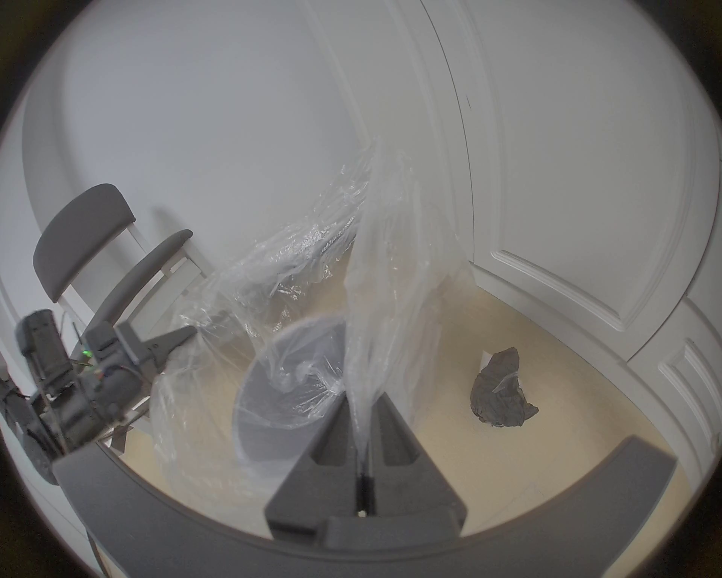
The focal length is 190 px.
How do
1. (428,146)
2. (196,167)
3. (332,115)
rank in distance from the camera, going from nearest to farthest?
(428,146), (196,167), (332,115)

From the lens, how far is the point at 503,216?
29.1 cm

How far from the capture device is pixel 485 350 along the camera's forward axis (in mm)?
369

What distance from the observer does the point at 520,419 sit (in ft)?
0.550

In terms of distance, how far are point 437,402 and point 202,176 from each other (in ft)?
3.197

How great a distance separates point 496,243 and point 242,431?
1.703 feet

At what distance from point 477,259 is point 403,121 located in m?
0.361

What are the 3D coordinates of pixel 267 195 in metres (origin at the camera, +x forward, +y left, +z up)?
(0.669, 0.361, 0.364)

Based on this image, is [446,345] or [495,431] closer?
[495,431]

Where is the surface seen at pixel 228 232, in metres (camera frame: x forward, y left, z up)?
(0.665, 0.519, 0.225)

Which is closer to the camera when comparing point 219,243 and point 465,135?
point 465,135

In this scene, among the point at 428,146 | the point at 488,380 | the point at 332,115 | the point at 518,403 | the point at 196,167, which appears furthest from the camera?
the point at 332,115

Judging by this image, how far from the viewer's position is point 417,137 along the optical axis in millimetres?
350

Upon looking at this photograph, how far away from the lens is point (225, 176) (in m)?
0.561

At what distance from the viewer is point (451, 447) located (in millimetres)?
269

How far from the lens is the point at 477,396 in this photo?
231mm

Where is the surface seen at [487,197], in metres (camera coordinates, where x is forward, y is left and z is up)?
(0.299, -0.234, 0.170)

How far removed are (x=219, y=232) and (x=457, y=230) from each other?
0.820 m

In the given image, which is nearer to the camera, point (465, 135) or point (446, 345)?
point (465, 135)

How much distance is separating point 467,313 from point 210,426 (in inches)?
33.21

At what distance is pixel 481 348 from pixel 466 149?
39.9 cm

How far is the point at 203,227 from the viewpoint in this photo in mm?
606

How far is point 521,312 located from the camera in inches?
15.09
